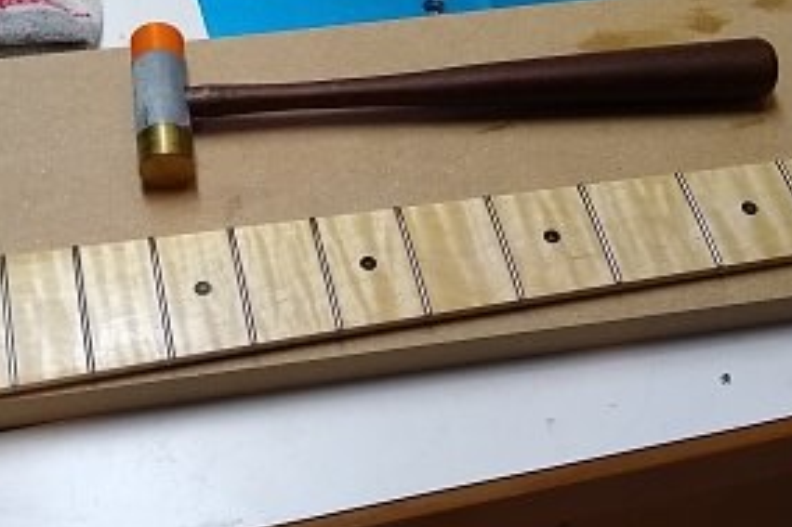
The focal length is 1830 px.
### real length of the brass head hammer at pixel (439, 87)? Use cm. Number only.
22.0

